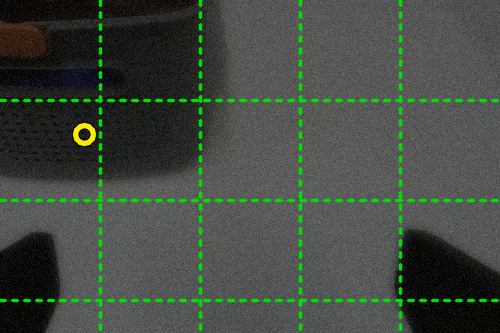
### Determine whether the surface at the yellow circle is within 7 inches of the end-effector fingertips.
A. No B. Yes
A

